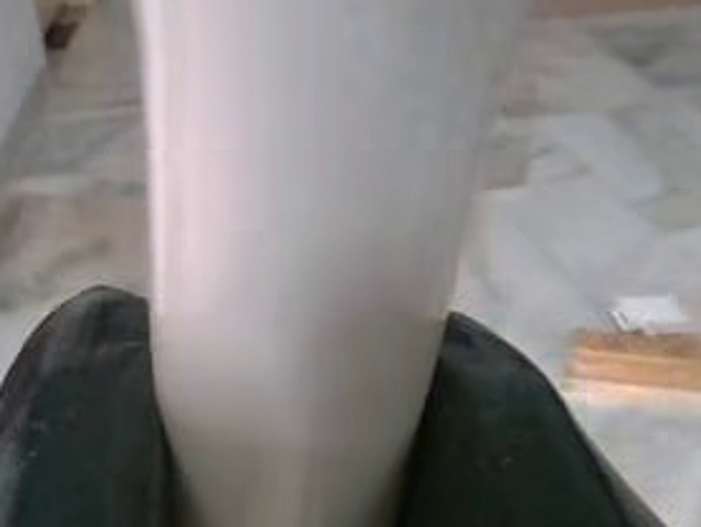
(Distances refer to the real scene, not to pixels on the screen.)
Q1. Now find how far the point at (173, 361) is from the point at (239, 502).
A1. 0.5 in.

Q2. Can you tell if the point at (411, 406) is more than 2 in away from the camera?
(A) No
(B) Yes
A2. B

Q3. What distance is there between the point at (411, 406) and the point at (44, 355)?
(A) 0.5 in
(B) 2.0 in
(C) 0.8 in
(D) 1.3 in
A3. D

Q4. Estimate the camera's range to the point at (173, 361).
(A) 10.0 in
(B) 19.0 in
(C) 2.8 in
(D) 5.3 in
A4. C

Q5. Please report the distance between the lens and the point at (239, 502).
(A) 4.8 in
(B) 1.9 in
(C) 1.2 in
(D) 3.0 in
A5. D

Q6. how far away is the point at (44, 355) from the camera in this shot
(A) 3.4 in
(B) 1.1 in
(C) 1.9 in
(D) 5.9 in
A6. A

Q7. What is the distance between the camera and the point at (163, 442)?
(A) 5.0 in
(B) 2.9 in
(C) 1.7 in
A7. B

